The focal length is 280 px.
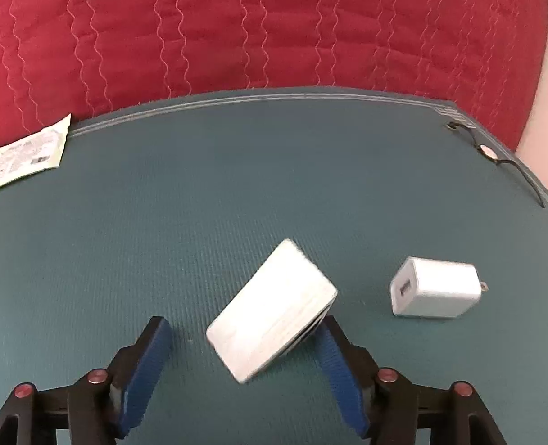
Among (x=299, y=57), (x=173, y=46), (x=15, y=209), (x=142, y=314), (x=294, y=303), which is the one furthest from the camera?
(x=299, y=57)

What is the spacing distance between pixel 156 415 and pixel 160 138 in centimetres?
22.2

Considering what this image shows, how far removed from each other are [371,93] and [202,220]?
13.23 inches

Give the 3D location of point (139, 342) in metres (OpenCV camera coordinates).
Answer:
(-0.050, 0.045, 0.089)

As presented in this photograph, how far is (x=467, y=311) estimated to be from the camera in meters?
0.13

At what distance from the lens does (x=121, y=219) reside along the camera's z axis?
161mm

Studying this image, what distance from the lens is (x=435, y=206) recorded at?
19.6cm

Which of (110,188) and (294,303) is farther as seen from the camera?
(110,188)

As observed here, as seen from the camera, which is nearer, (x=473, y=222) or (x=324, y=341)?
(x=324, y=341)

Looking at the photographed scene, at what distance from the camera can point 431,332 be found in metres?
0.12

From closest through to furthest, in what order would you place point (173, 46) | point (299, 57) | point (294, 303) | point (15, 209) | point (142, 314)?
point (294, 303) → point (142, 314) → point (15, 209) → point (173, 46) → point (299, 57)

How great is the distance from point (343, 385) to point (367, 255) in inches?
3.63

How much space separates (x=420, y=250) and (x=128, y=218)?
0.19 meters

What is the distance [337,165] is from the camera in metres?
0.22

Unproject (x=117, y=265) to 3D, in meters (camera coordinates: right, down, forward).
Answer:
(-0.088, 0.023, 0.137)

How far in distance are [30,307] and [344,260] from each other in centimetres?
18.7

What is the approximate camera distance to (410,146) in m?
0.26

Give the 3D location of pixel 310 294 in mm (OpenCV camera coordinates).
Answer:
(13, 25, 96)

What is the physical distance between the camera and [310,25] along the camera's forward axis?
0.29 metres

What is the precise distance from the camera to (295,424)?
92 mm

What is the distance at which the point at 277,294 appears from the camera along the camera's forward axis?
3.99 inches

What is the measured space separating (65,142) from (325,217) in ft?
0.92

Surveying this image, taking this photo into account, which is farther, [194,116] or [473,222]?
[194,116]
